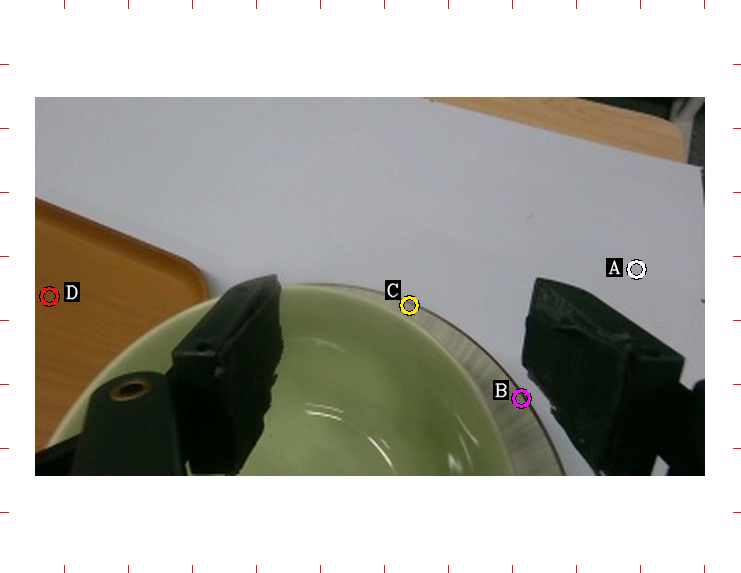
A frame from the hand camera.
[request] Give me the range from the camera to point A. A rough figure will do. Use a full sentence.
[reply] Point A appears at a camera distance of 241 millimetres.
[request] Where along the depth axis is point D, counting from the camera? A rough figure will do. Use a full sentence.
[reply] The scene depth at point D is 216 millimetres.
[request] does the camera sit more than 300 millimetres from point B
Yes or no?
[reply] no
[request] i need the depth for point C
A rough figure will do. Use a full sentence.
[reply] The depth of point C is 186 millimetres.
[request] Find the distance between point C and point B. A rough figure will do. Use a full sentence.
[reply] The distance from point C to point B is 59 millimetres.
